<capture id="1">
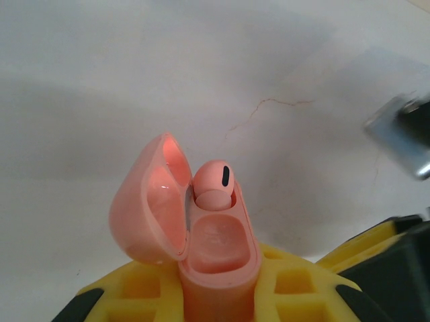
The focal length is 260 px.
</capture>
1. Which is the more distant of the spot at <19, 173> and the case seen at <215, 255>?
the spot at <19, 173>
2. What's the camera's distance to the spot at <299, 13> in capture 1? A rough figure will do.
approximately 325 millimeters
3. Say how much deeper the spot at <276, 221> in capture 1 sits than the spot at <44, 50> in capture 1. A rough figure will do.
approximately 38 millimeters
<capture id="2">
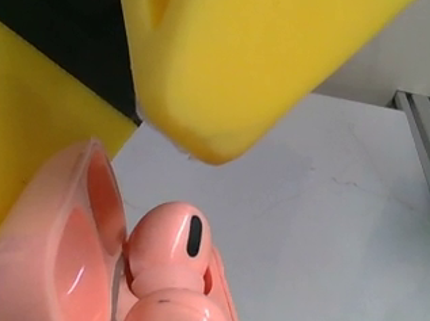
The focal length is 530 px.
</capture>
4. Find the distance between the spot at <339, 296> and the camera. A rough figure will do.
approximately 376 millimeters
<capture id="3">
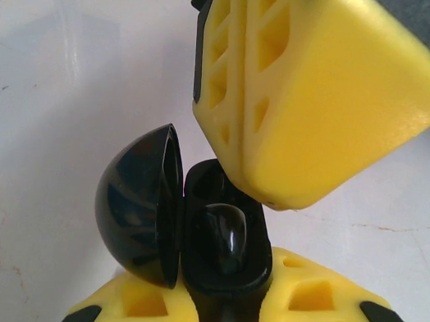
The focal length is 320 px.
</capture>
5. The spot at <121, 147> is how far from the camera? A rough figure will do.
approximately 273 millimeters
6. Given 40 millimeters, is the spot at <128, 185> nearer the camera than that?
no
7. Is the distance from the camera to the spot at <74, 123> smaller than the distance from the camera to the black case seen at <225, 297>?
no
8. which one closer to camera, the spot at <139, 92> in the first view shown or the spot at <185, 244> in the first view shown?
the spot at <185, 244> in the first view shown
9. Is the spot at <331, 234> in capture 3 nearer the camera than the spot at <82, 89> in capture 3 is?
yes
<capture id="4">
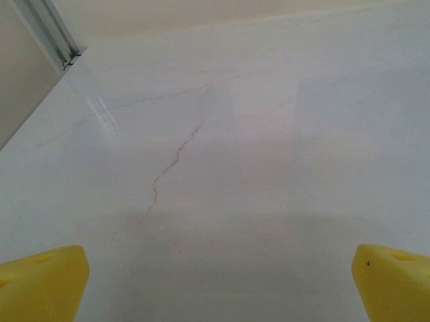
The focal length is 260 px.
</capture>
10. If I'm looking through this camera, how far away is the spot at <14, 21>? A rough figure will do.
approximately 372 millimeters
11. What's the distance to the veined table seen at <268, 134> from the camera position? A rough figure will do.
approximately 222 millimeters
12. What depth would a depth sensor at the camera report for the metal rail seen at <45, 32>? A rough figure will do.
approximately 410 millimeters
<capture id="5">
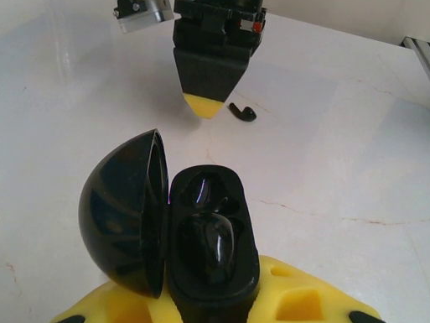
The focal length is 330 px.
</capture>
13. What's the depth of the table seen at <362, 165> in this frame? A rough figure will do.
approximately 316 millimeters
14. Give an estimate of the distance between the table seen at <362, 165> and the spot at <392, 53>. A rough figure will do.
approximately 328 millimeters
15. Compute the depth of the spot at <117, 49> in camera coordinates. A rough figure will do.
approximately 403 millimeters
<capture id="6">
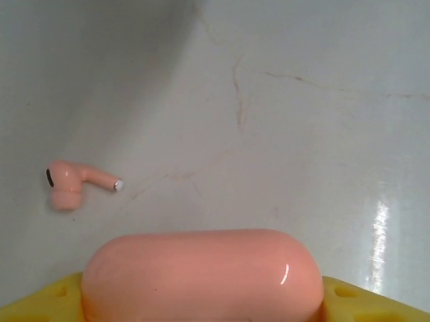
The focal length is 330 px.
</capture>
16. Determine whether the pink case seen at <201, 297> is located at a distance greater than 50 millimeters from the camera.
yes
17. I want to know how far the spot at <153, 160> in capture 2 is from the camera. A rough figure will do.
approximately 485 millimeters
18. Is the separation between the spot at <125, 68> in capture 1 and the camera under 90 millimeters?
no
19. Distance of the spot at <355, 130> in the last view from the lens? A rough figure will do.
approximately 169 millimeters
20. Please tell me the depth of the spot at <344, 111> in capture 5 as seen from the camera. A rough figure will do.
approximately 383 millimeters
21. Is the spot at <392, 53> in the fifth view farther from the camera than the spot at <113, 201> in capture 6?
yes
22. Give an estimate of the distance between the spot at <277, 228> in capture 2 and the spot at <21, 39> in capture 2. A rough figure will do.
approximately 333 millimeters
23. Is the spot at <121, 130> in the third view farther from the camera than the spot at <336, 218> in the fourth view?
yes
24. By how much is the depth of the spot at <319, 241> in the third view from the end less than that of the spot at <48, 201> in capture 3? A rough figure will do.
67 millimeters
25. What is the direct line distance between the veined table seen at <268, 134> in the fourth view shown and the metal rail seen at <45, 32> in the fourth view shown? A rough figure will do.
approximately 404 millimeters
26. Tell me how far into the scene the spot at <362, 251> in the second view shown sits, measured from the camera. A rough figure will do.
approximately 424 millimeters
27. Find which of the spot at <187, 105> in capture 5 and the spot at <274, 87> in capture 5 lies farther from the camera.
the spot at <274, 87> in capture 5
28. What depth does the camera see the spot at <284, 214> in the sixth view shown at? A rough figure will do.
approximately 149 millimeters
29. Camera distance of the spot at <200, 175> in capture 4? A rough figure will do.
approximately 205 millimeters
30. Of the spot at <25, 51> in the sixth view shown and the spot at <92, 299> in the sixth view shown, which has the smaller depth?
the spot at <92, 299> in the sixth view shown
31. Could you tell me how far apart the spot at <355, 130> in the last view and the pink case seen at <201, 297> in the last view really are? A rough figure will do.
approximately 132 millimeters
